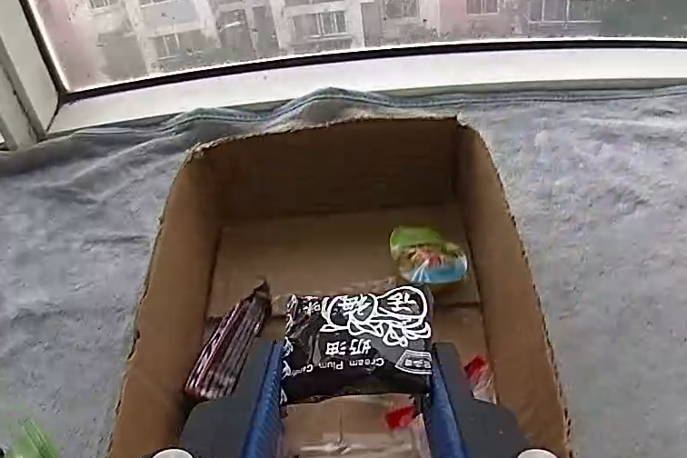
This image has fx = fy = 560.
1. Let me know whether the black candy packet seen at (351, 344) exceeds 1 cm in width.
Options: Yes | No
Yes
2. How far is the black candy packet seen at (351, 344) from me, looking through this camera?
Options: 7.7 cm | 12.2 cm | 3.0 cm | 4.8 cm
12.2 cm
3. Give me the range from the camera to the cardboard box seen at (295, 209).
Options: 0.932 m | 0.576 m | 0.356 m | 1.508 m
0.356 m
